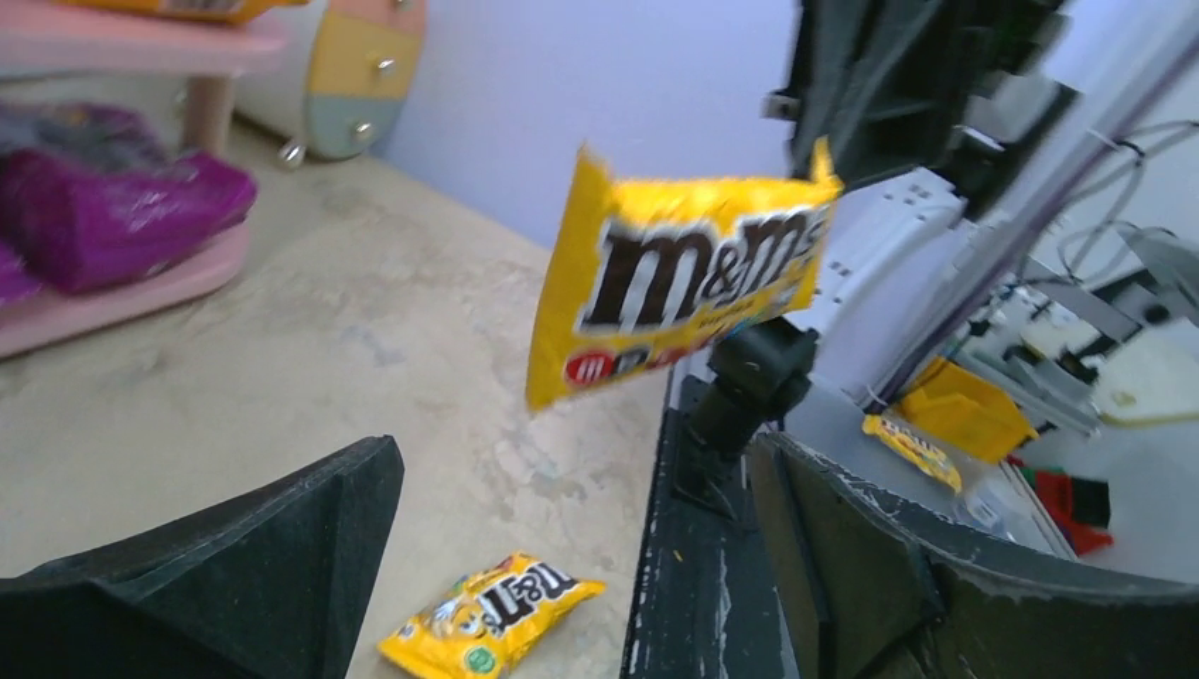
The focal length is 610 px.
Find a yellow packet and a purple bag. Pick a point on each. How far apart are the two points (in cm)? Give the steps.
Yellow packet: pixel (905, 442), depth: about 78.2 cm
Purple bag: pixel (113, 208), depth: about 35.1 cm
Offset across the image: about 70.4 cm
Depth offset = 78.2 - 35.1 = 43.1 cm
Distance = sqrt(offset across the image^2 + depth offset^2) = sqrt(70.4^2 + 43.1^2) = 82.5 cm
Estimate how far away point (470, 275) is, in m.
0.67
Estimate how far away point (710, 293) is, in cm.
15.3
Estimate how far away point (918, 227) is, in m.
0.53
